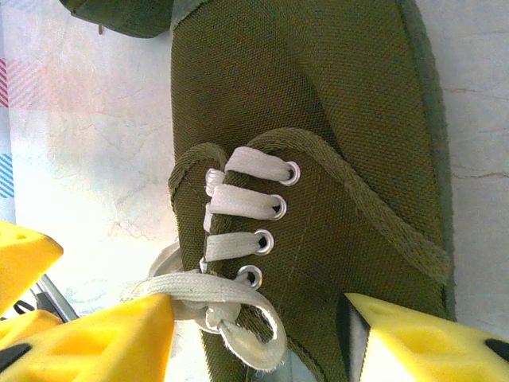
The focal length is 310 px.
<question>Measure the sideways offset of the knot at <231, 306> from the jaws. Give it in inches. Use signs: + is left.</question>
<answer>+0.3</answer>
